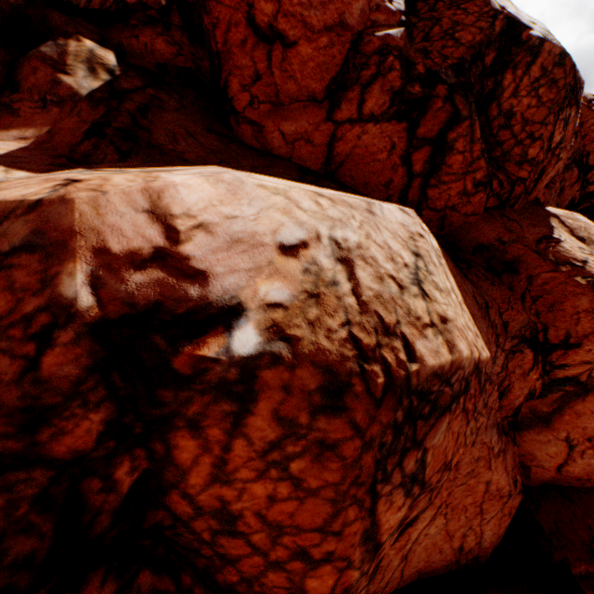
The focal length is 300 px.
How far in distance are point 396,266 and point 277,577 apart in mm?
5298

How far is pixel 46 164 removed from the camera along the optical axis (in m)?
6.75

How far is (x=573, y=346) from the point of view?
1172 cm

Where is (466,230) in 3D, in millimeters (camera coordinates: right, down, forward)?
(7240, -2837, 12695)

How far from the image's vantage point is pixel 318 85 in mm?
10406

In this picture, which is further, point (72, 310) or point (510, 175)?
point (510, 175)

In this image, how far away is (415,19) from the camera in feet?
34.9

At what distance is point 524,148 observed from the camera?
12.1 m

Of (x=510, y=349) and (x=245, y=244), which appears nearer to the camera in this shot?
(x=245, y=244)

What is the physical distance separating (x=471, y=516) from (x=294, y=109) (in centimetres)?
1642

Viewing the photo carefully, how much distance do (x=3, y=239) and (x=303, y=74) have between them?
34.2 feet

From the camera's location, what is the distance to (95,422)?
343 cm

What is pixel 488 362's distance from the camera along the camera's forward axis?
23.9ft

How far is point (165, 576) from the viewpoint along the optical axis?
14.7ft

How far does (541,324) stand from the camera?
38.7 ft

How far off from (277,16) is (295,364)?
37.9ft

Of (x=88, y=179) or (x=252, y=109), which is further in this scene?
(x=252, y=109)

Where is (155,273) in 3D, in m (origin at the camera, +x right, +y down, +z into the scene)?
(-1.76, -0.29, 3.69)

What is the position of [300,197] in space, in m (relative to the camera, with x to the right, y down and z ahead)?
(0.06, -1.84, 5.47)

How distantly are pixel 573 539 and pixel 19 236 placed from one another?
78.2 ft

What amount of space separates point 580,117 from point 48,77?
28.5 metres

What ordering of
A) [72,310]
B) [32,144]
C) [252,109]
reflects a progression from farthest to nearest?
[252,109]
[32,144]
[72,310]

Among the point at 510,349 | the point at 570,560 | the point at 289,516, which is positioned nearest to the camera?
the point at 289,516
